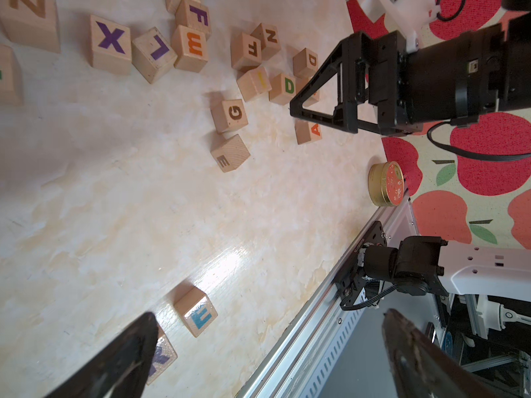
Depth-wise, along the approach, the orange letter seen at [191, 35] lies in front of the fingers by 22.0 cm.
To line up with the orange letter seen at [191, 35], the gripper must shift left.
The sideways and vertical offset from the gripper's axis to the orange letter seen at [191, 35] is 7.8 cm to the left and 12.3 cm up.
